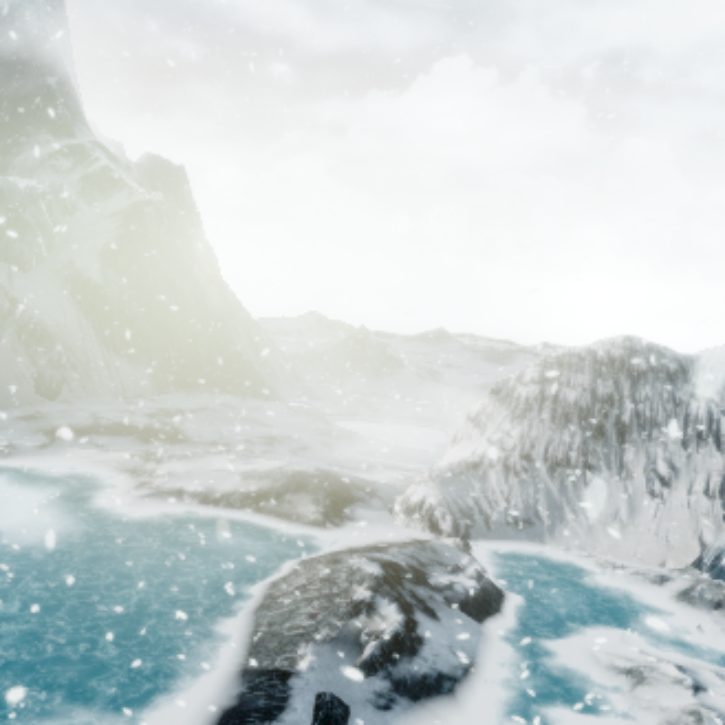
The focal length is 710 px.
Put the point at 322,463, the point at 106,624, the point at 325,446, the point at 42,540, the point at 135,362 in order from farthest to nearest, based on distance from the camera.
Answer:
the point at 135,362 > the point at 325,446 > the point at 322,463 > the point at 42,540 > the point at 106,624

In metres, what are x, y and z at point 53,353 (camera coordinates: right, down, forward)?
(-13.49, -0.49, 30.17)

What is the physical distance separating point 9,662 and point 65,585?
275cm

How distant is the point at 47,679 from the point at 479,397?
37034 millimetres

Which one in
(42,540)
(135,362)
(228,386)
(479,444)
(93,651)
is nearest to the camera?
(93,651)

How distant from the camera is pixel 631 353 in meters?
22.0

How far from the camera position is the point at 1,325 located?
30136mm

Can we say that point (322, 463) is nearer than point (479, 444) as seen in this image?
No

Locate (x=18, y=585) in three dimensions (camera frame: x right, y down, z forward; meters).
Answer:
(-6.34, 3.97, 13.35)

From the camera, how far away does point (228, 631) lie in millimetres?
12220

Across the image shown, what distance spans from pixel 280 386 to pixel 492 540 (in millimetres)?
23152

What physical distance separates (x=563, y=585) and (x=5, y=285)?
2715 centimetres

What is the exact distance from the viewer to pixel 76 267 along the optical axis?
34556 millimetres

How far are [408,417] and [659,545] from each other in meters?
18.8

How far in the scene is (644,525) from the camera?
62.3 ft

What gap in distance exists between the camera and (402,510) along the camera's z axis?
19081mm

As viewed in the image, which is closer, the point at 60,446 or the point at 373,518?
the point at 373,518

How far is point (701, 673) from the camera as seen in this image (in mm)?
12394

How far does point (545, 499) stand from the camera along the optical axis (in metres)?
19.7

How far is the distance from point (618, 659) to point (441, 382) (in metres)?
35.4

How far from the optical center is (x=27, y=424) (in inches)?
946

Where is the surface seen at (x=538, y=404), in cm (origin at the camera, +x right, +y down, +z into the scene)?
(508, 105, 2154)
